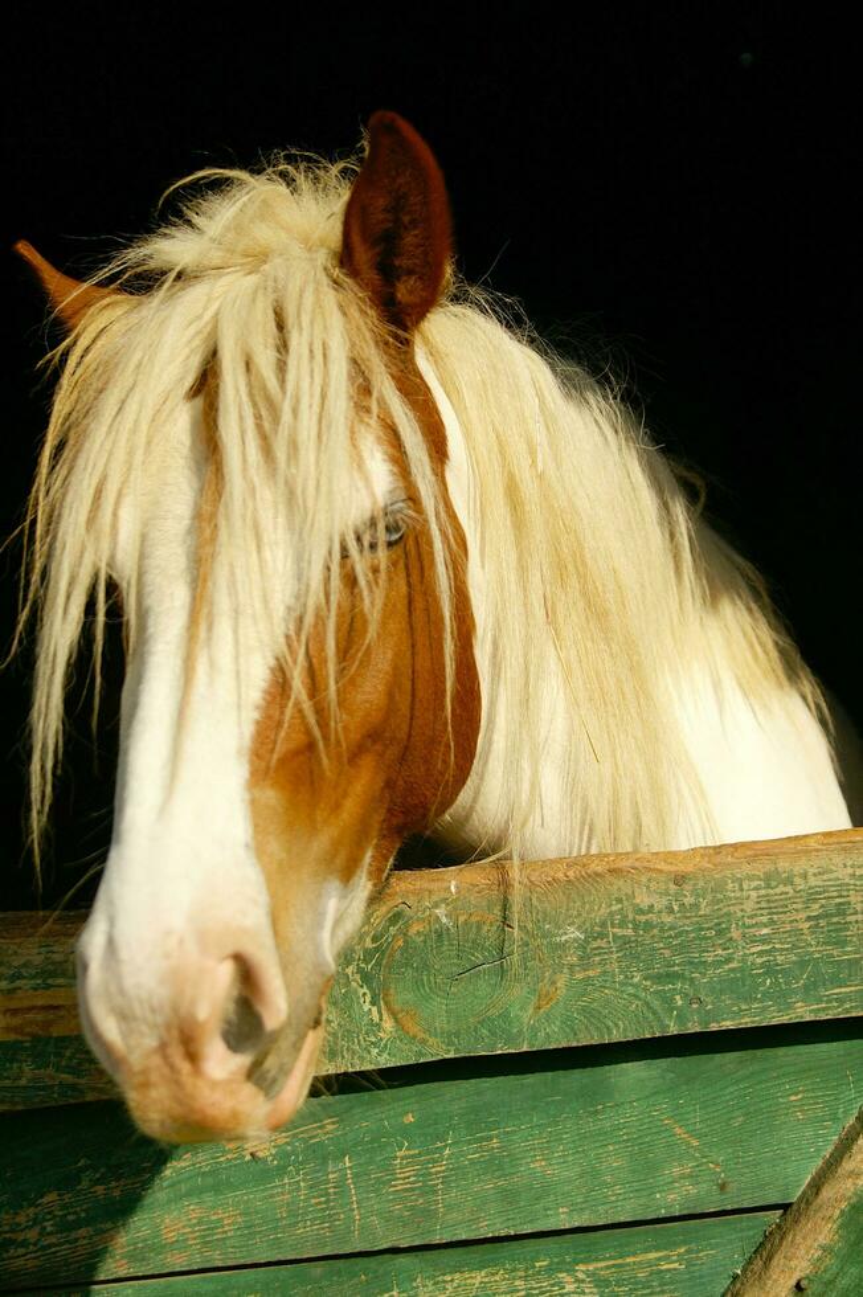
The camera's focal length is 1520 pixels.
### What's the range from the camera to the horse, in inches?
41.9 inches

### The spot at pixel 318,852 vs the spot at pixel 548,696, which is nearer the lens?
the spot at pixel 318,852

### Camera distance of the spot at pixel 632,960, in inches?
44.5 inches

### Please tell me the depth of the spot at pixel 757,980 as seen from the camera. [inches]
44.7 inches

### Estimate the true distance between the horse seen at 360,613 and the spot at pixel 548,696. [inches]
11.0 inches

